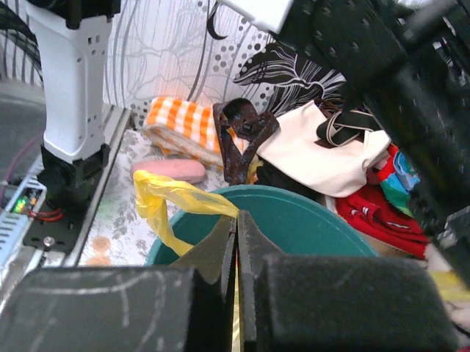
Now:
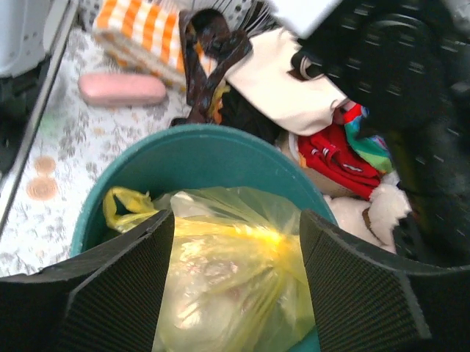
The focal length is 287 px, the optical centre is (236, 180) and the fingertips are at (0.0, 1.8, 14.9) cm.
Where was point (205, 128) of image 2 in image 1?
[248, 188]
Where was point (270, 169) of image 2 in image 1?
[313, 223]
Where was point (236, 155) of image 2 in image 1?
[279, 212]
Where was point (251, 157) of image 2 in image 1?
[293, 213]
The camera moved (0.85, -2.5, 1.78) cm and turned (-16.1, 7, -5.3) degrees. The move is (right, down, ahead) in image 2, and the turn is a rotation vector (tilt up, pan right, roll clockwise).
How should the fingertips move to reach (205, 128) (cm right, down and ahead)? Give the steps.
Same point in image 1: (248, 188)
Lens distortion: small
With the camera's turn undone = (248, 188) rotated by (16.1, -7, 5.3) degrees = (216, 105)
Parallax in y = 105 - 128 = -23 px
Pixels from centre = 105 - 180 = -75 px
Depth = (focal length · move down - pixels from centre · move ahead) / parallax = (287 · (-2.5) - (-75) · 1.78) / (-23) = (-717.5 - (-133.5)) / (-23) = -584 / (-23) = 25.4 cm
Right of the camera = (x - centre x) · depth / focal length = (205 - 236) · 25.4 / 287 = -2.7 cm
Down from the camera = (y - centre y) · depth / focal length = (128 - 180) · 25.4 / 287 = -4.6 cm
Offset = (right, down, depth) - fingertips = (-2.7, -4.6, 25.4) - (0.0, 1.8, 14.9) = (-2.7, -6.4, 10.5) cm
Between the fingers? no
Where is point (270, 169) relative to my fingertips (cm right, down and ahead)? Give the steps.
Same point in image 1: (313, 223)
Lens distortion: small
With the camera's turn undone = (313, 223) rotated by (16.1, -7, 5.3) degrees = (276, 147)
Parallax in y = 147 - 169 = -22 px
Pixels from centre = 147 - 180 = -33 px
Depth = (focal length · move down - pixels from centre · move ahead) / parallax = (287 · (-2.5) - (-33) · 1.78) / (-22) = (-717.5 - (-58.74)) / (-22) = -658.76 / (-22) = 29.9 cm
Right of the camera = (x - centre x) · depth / focal length = (270 - 236) · 29.9 / 287 = 3.5 cm
Down from the camera = (y - centre y) · depth / focal length = (169 - 180) · 29.9 / 287 = -1.1 cm
Offset = (right, down, depth) - fingertips = (3.5, -1.1, 29.9) - (0.0, 1.8, 14.9) = (3.5, -2.9, 15.0) cm
Between the fingers? no
